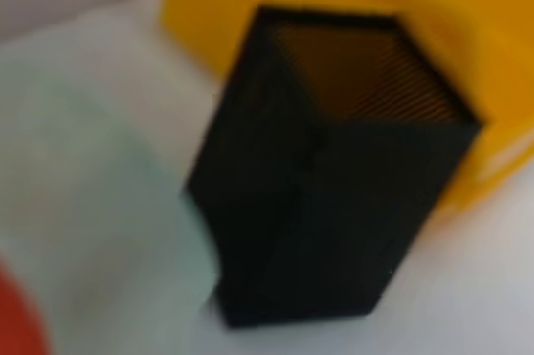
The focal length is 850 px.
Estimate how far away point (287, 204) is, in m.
0.32
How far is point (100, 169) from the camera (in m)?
0.36
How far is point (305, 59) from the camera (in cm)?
36.0
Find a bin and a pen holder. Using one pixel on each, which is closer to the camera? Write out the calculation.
Bin: pixel (500, 30), depth ≈ 50.0 cm
Pen holder: pixel (339, 138), depth ≈ 29.6 cm
Compare the depths: 29.6 < 50.0
Answer: pen holder
